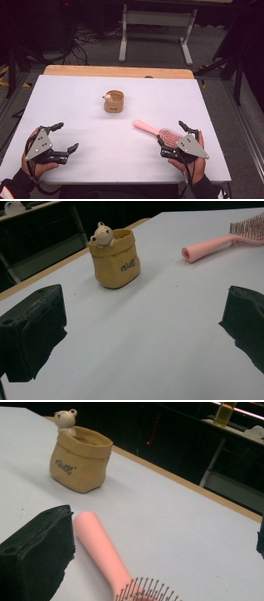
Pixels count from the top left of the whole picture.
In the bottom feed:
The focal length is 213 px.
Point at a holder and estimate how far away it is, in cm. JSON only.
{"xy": [79, 460], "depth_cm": 29.0}
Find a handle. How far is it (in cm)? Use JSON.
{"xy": [99, 548], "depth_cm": 20.0}
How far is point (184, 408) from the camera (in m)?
1.559
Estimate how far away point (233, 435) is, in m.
1.085
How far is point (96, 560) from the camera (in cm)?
19.7
